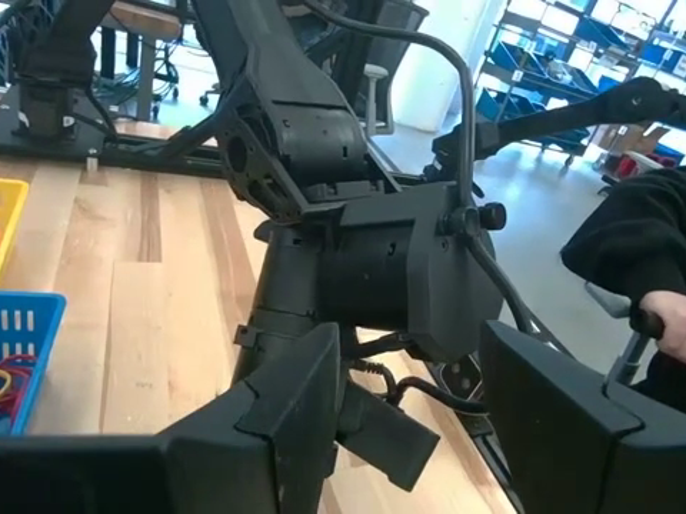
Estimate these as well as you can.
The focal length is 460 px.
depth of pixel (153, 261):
0.478 m
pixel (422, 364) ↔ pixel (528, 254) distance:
2.736 m
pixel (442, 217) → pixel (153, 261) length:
0.373 m
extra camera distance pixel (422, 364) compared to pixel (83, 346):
0.081 m
